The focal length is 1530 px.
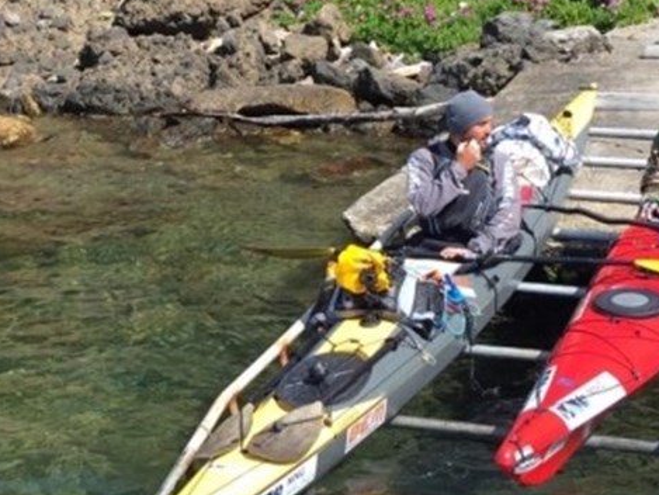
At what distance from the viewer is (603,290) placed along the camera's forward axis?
8829 millimetres

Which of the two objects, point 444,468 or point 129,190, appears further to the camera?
point 129,190

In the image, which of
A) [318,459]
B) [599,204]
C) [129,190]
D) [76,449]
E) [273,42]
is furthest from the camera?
[273,42]

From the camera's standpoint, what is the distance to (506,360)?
10496 millimetres

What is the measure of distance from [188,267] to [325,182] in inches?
108

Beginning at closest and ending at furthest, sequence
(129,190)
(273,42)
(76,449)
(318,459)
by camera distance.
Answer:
(318,459)
(76,449)
(129,190)
(273,42)

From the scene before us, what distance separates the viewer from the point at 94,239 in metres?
13.1

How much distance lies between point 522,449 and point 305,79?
10.6m

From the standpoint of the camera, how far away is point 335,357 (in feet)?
27.0

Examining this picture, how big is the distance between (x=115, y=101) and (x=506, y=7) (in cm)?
464

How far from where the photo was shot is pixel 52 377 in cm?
1012

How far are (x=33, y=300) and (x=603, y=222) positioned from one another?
4.54m

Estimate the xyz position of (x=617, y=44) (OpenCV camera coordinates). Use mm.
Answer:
(2894, -2042, 15516)

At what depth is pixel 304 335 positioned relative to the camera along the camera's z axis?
907 centimetres

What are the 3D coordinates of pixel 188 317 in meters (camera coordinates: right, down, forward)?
(-1.03, 0.51, 11.17)

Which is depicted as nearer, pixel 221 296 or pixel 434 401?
pixel 434 401

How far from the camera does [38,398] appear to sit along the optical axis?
32.1ft

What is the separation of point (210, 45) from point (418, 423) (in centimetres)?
1110

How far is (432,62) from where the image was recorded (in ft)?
56.8

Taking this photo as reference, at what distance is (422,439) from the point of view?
9118 mm

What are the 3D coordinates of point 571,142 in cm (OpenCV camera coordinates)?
(174, -75, 1106)

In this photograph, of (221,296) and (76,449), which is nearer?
(76,449)

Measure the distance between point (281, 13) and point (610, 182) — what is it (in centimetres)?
844
